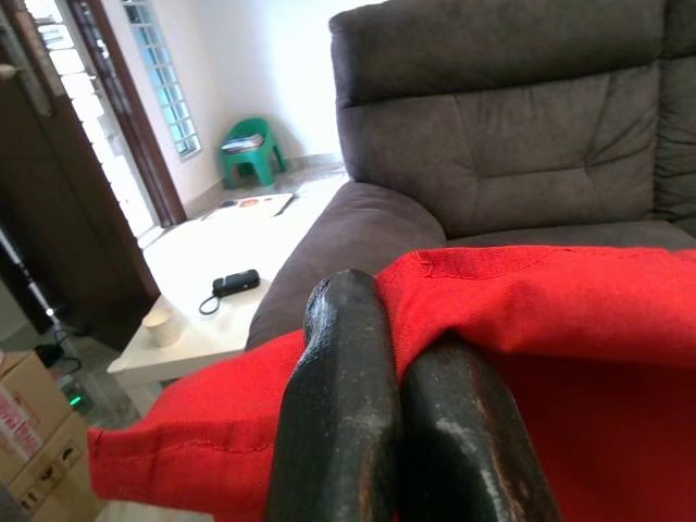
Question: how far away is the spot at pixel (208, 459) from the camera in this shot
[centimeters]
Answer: 8.8 centimeters

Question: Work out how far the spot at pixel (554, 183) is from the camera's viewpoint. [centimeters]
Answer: 90.0 centimeters

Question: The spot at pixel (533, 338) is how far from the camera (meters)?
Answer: 0.064 meters

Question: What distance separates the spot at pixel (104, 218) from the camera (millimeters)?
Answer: 1067 millimeters

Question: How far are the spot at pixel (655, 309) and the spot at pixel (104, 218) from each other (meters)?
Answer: 1.195 meters

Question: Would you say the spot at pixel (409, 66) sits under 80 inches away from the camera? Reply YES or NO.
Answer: YES

